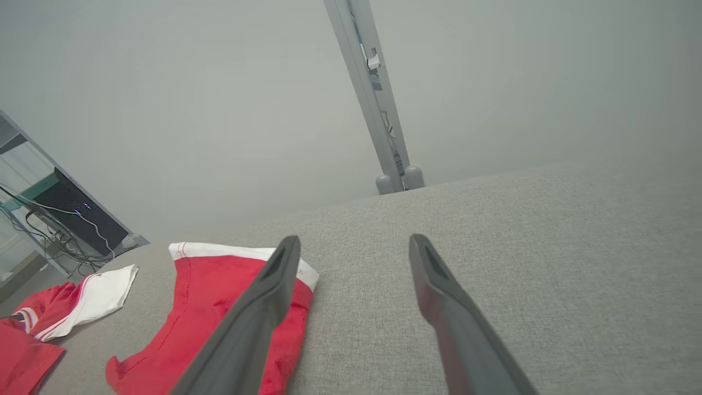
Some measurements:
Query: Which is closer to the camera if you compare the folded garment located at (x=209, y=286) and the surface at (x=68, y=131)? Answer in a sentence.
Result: The folded garment located at (x=209, y=286) is closer to the camera.
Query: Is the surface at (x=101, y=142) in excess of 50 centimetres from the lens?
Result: yes
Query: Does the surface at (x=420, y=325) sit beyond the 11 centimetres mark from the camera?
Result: yes
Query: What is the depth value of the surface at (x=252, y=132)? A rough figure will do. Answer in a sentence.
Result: I'd say 65 centimetres.
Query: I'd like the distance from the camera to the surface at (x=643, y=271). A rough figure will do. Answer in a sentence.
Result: The depth is 18 centimetres.
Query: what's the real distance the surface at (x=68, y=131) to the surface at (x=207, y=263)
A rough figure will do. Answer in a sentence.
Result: My estimate is 85 centimetres.
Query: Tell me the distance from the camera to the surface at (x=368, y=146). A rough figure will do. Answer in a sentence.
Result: The camera is 63 centimetres from the surface at (x=368, y=146).
